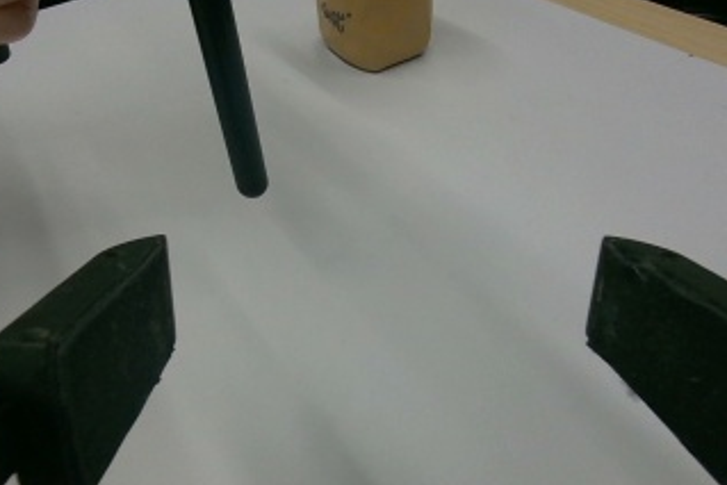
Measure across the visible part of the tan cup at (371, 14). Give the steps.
True size ≈ 7.3 cm
Edges: (320, 14), (431, 14)
Apparent size = 431 - 320 = 111 px
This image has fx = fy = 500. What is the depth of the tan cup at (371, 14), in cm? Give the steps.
Depth = focal length × true size / apparent size = 500 × 7.3 / 111 = 32.9 cm
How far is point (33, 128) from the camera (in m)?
0.319
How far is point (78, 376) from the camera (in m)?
0.063
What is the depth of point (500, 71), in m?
0.326
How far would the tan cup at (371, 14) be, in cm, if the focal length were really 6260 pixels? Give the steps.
Depth = focal length × true size / apparent size = 6260 × 7.3 / 111 = 411.7 cm
